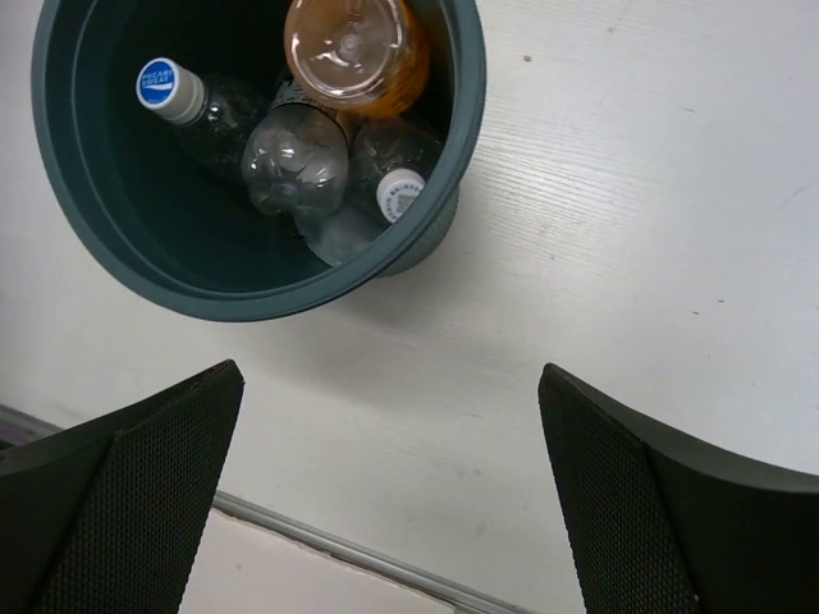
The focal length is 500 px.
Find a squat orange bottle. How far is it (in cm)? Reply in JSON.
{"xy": [356, 51], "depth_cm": 24.4}
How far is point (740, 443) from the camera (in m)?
0.415
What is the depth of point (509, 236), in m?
0.450
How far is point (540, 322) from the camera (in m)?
0.446
